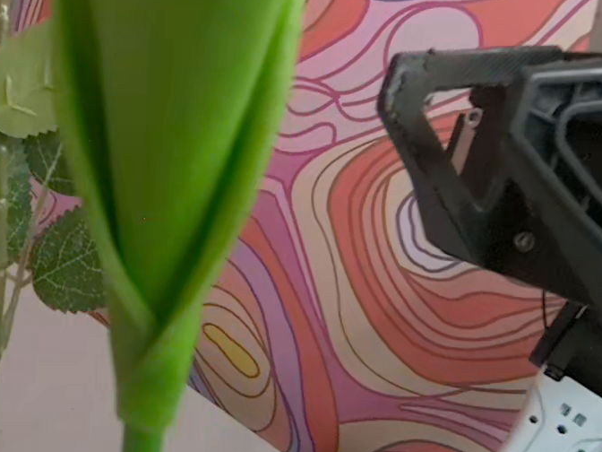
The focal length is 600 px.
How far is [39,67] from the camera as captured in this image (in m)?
0.145

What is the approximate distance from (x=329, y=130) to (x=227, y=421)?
35.9 centimetres

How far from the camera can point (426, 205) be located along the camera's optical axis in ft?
0.643

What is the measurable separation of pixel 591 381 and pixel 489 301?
217mm

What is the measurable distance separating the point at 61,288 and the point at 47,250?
1.2 cm

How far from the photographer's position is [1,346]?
0.548ft

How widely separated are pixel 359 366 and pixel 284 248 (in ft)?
0.523

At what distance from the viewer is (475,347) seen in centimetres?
76.2

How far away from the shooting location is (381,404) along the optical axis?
0.803 meters

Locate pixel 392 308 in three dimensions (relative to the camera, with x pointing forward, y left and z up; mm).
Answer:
(772, -95, -89)

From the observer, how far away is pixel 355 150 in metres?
0.740

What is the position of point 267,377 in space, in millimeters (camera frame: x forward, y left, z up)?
(831, 52, -187)

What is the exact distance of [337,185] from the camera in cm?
75.4

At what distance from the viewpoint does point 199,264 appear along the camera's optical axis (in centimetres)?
6.5

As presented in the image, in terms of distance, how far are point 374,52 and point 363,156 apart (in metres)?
0.109

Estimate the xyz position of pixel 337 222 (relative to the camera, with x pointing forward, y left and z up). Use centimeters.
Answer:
(76.4, -3.4, 0.5)

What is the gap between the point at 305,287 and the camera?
2.591ft
